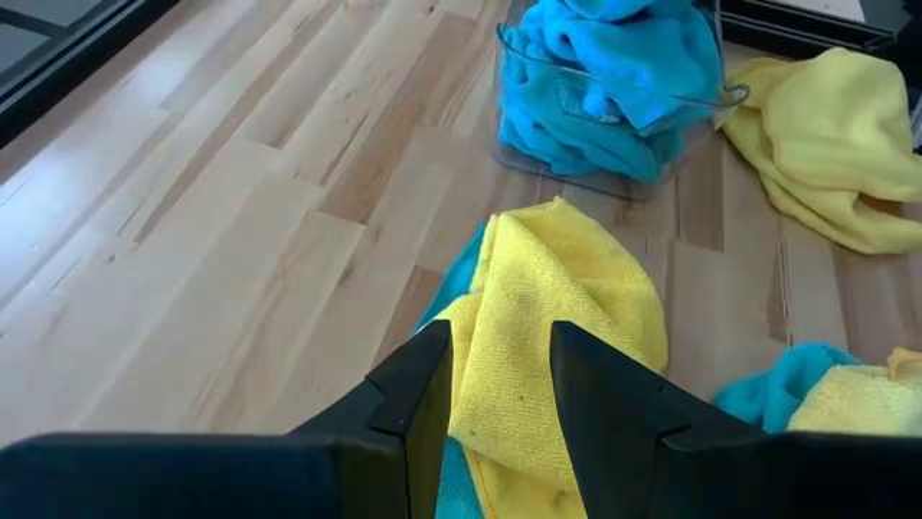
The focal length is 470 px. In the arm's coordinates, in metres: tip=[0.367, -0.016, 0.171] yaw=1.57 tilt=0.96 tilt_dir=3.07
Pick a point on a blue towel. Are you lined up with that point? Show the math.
Blue towel: pixel (455, 477)
Going straight down, the gripper lands at: (454, 481)
Error right in the picture ≈ 0.000 m
Error up in the picture ≈ 0.002 m
Picture right, in the arm's axes = (cos(yaw), sin(yaw)) = (cos(1.57), sin(1.57)) = (0.001, 1.000)
Picture up, in the arm's axes = (-sin(yaw), cos(yaw)) = (-1.000, 0.001)
Move = error right * picture right + error up * picture up = 0.000 * (0.001, 1.000) + 0.002 * (-1.000, 0.001) = (-0.002, 0.000) m
Target = tip + move = (0.367, -0.016) + (-0.002, 0.000) = (0.365, -0.016) m
Distance to move = sqrt((-0.002)^2 + 0.000^2) = 0.002 m
Lined up (within 0.02 m)? 0.002 < 0.02, so yes
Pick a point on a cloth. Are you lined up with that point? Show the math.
Cloth: pixel (764, 397)
Going straight down, the gripper lands at: (454, 481)
Error right in the picture ≈ 0.183 m
Error up in the picture ≈ 0.046 m
Picture right, in the arm's axes = (cos(yaw), sin(yaw)) = (cos(1.57), sin(1.57)) = (0.001, 1.000)
Picture up, in the arm's axes = (-sin(yaw), cos(yaw)) = (-1.000, 0.001)
Move = error right * picture right + error up * picture up = 0.183 * (0.001, 1.000) + 0.046 * (-1.000, 0.001) = (-0.046, 0.183) m
Target = tip + move = (0.367, -0.016) + (-0.046, 0.183) = (0.321, 0.167) m
Distance to move = sqrt((-0.046)^2 + 0.183^2) = 0.189 m
Lined up (within 0.02 m)? 0.189 >= 0.02, so no
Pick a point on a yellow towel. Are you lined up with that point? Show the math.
Yellow towel: pixel (555, 274)
Going straight down, the gripper lands at: (454, 481)
Error right in the picture ≈ 0.047 m
Error up in the picture ≈ 0.091 m
Picture right, in the arm's axes = (cos(yaw), sin(yaw)) = (cos(1.57), sin(1.57)) = (0.001, 1.000)
Picture up, in the arm's axes = (-sin(yaw), cos(yaw)) = (-1.000, 0.001)
Move = error right * picture right + error up * picture up = 0.047 * (0.001, 1.000) + 0.091 * (-1.000, 0.001) = (-0.091, 0.047) m
Target = tip + move = (0.367, -0.016) + (-0.091, 0.047) = (0.276, 0.031) m
Distance to move = sqrt((-0.091)^2 + 0.047^2) = 0.102 m
Lined up (within 0.02 m)? 0.102 >= 0.02, so no
